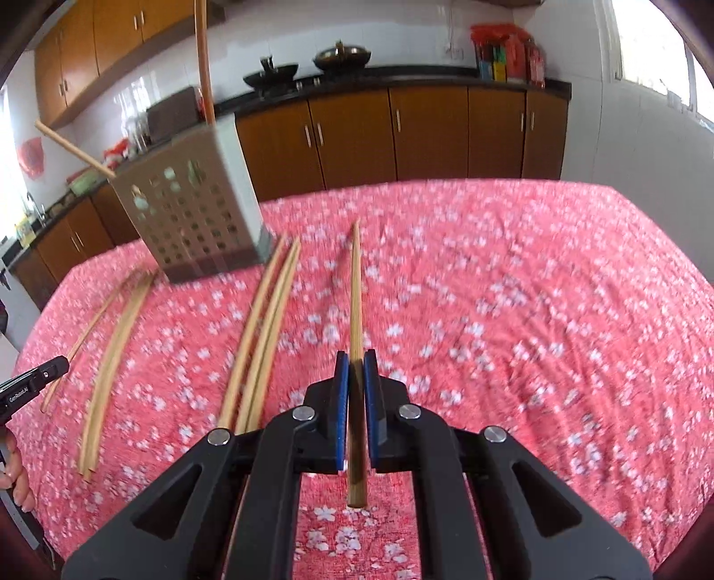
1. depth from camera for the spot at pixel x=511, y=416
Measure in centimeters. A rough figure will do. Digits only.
12
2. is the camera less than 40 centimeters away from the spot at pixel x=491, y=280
yep
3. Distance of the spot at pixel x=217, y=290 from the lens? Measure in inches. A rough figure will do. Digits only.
9
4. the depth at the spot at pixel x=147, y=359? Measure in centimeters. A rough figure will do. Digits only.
18
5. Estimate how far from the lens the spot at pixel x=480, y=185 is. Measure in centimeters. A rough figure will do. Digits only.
33
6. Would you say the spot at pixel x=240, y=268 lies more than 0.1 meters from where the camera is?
yep
